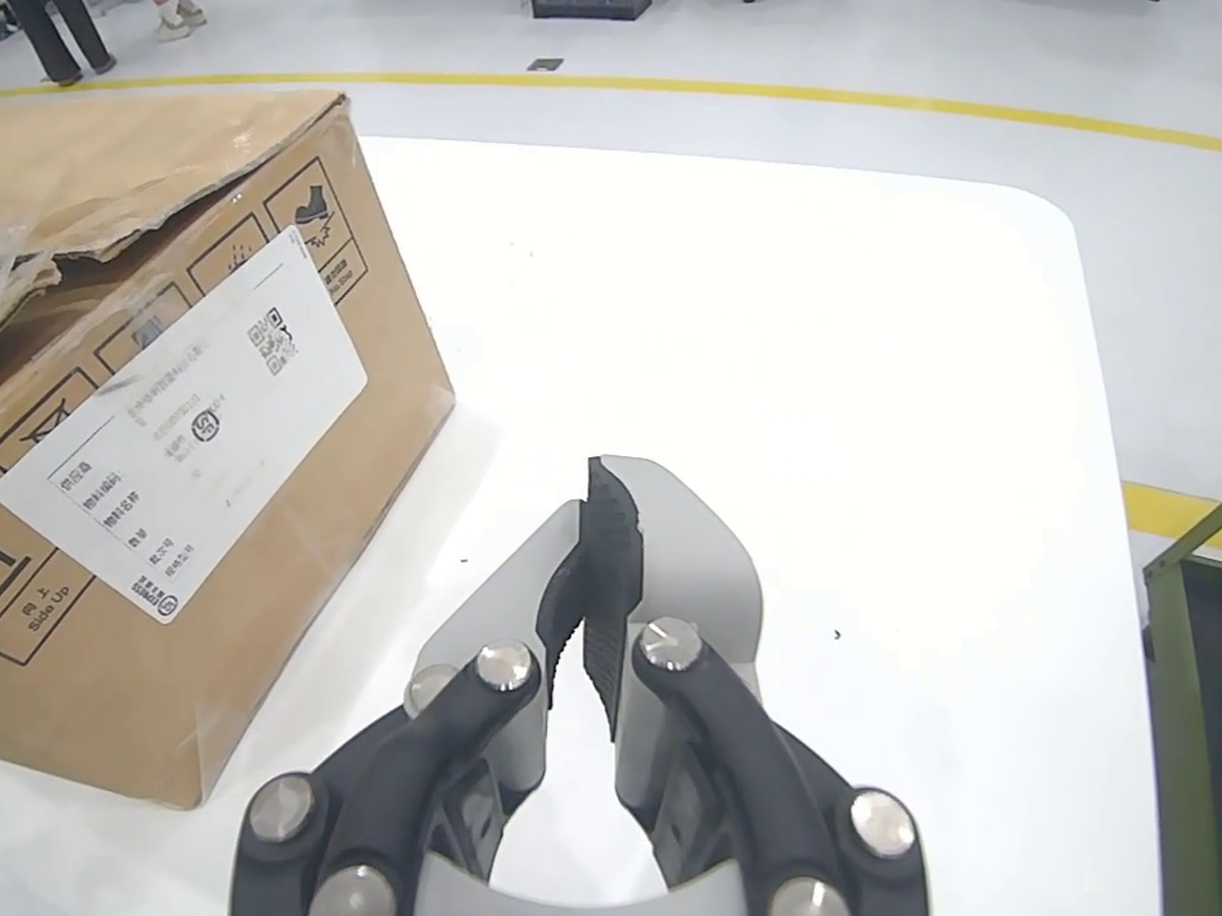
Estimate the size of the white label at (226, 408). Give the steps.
Actual span ≈ 12.6 cm
Opposite edges: (76, 559), (331, 303)
Span in the image = √((331 − 76)² + (559 − 303)²) = 361 px
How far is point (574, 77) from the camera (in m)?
2.108
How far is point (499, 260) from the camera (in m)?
0.430
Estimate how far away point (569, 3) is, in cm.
241.7
